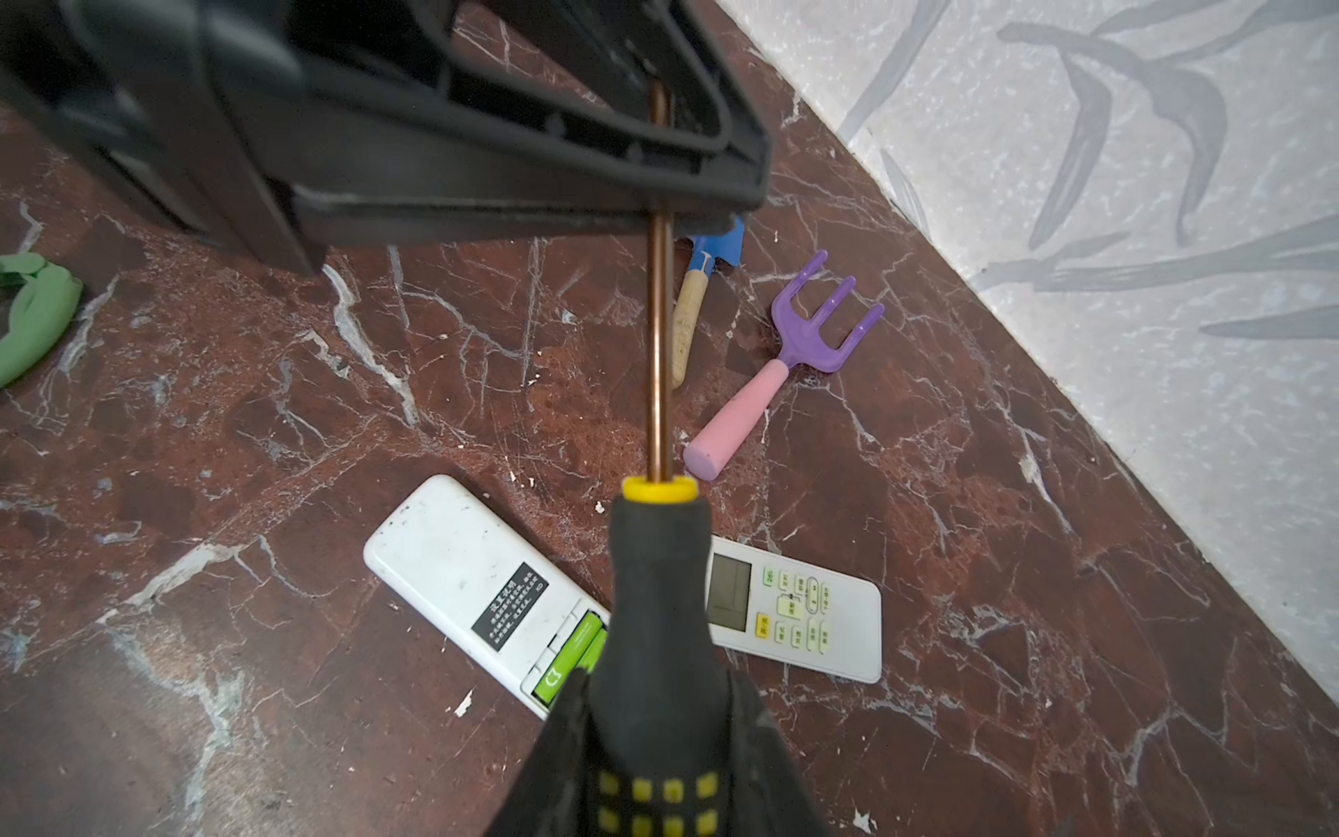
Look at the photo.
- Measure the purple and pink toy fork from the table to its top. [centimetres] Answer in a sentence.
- Its top is 2.5 centimetres up.
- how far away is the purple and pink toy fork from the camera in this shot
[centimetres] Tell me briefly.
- 28.7 centimetres or so.
